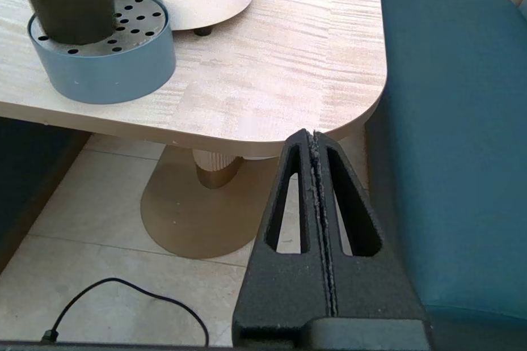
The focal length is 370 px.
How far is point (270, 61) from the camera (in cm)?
39.4
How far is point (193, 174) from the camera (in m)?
1.202
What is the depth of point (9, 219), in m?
0.922
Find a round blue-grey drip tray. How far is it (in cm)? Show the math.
Location: (109, 71)
Edges: (44, 69), (170, 31)
Apparent span = sqrt((170 - 44)**2 + (69 - 31)**2) = 132 px
Physical span ~ 11.0 cm
Depth = focal length * physical span / apparent span = 370 * 11.0 / 132 = 30.8 cm
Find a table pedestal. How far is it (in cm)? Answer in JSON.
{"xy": [200, 219], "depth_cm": 109.4}
